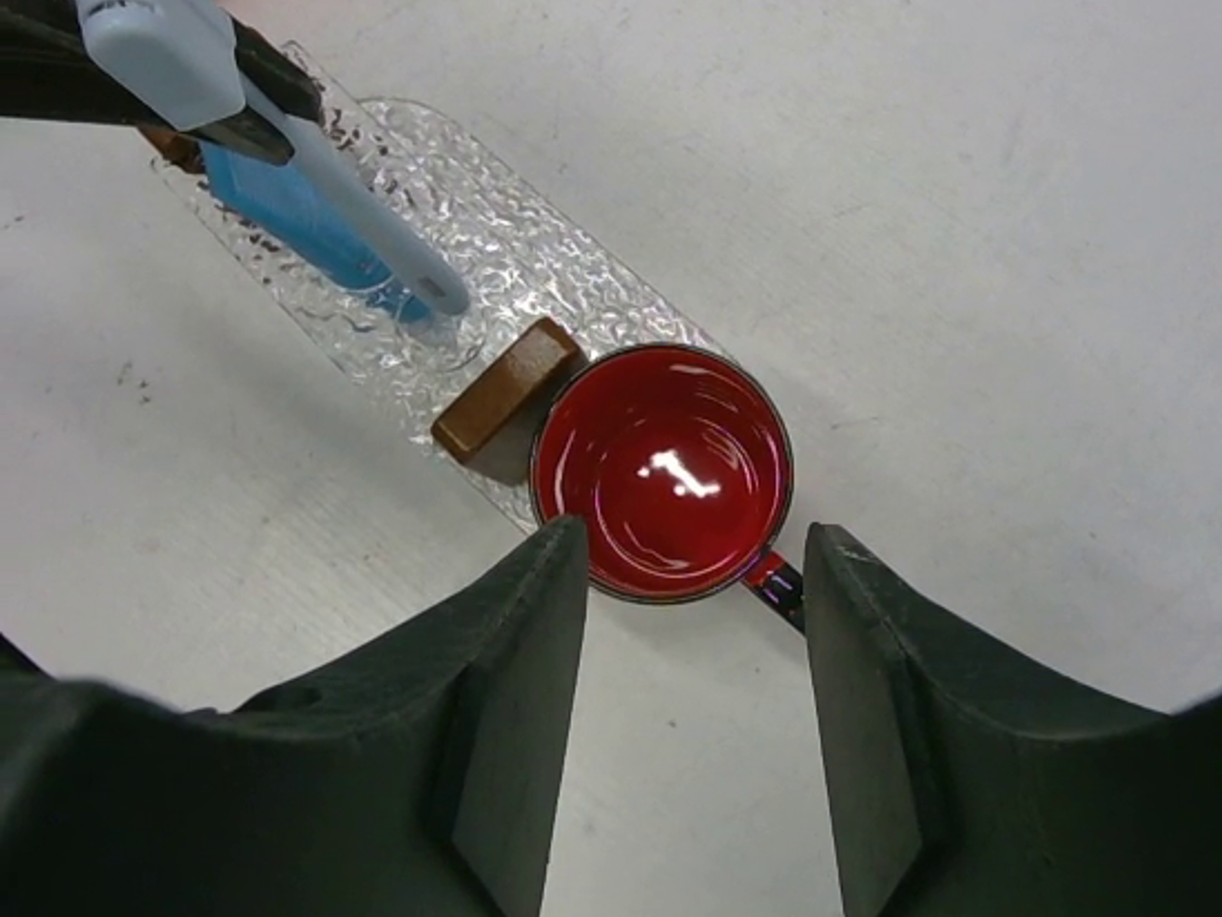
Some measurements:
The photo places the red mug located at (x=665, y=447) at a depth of 14.3 in.
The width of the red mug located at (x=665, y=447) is 3.4 in.
